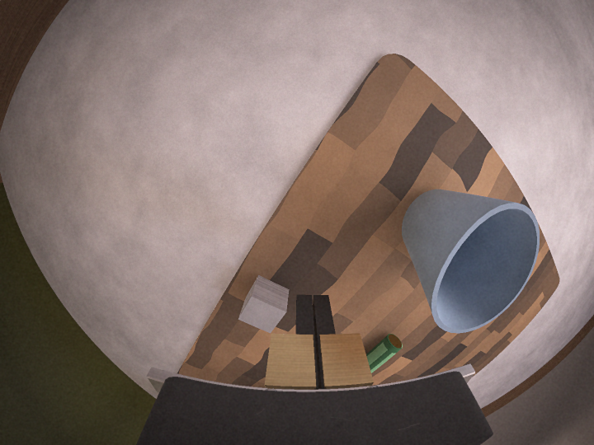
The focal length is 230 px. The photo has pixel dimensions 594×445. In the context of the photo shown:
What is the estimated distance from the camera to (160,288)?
0.203 metres

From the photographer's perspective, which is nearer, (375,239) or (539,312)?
(375,239)

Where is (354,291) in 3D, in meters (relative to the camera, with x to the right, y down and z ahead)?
(0.049, 0.059, 0.190)

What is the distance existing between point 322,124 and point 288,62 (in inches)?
1.97

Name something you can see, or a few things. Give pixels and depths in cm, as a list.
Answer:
- cup (477, 262): 13.7 cm
- cube (265, 304): 16.2 cm
- battery (384, 351): 19.5 cm

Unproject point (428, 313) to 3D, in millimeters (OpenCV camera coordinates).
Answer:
(133, 92, 199)

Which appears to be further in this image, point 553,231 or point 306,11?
point 553,231

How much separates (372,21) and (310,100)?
0.080 m

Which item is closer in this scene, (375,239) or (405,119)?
(405,119)

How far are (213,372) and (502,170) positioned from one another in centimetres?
38.9

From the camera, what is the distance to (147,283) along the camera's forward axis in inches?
7.98

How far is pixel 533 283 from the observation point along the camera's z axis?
0.187 m

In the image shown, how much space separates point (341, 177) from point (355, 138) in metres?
0.028

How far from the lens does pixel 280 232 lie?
17.3cm

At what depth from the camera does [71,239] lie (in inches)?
7.53

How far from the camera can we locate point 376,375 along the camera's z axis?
0.238 meters

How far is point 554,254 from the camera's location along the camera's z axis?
0.174 m

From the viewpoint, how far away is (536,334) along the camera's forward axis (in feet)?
0.767
